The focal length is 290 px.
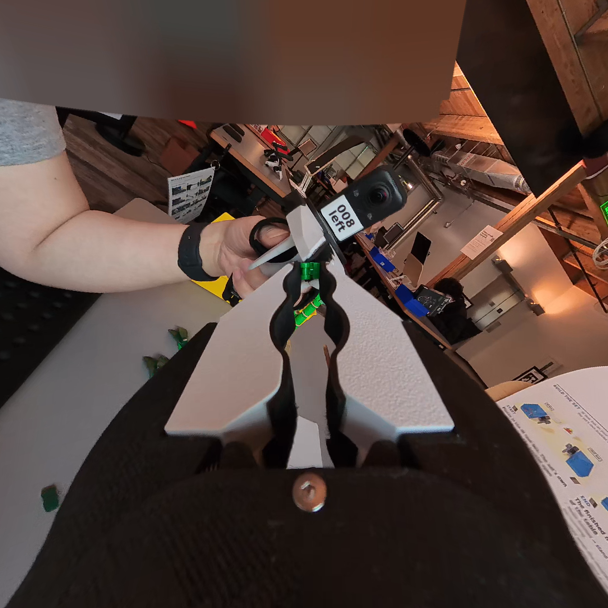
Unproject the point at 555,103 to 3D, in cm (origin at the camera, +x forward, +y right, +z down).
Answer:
(250.5, 234.4, -187.2)

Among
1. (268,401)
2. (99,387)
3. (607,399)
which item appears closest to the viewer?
(268,401)

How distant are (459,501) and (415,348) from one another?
4.1 cm

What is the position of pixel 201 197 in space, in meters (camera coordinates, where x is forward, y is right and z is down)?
(1.726, -0.609, -0.647)

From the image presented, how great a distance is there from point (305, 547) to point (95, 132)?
10.333ft

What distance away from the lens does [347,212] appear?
288 mm

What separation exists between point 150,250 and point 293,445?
36.9 centimetres

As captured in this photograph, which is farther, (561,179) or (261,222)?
(561,179)

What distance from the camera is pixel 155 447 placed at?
2.51 inches

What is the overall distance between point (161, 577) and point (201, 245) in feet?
0.970

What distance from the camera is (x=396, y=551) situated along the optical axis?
0.045 m

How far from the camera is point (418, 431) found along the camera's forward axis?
6.4 cm

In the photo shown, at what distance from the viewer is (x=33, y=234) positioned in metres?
0.301

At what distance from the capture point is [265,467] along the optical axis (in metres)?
0.385

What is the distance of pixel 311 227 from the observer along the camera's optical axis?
0.180 m

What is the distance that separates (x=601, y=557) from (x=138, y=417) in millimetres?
509

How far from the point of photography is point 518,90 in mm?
2417

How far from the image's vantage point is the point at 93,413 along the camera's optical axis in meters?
0.328

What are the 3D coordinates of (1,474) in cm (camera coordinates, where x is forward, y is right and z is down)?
(25.5, -24.6, 13.8)

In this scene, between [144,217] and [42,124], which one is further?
[144,217]

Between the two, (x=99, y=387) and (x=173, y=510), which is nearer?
(x=173, y=510)

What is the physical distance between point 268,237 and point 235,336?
14.1 centimetres

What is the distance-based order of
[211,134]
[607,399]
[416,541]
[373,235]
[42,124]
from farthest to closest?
[373,235], [211,134], [607,399], [42,124], [416,541]
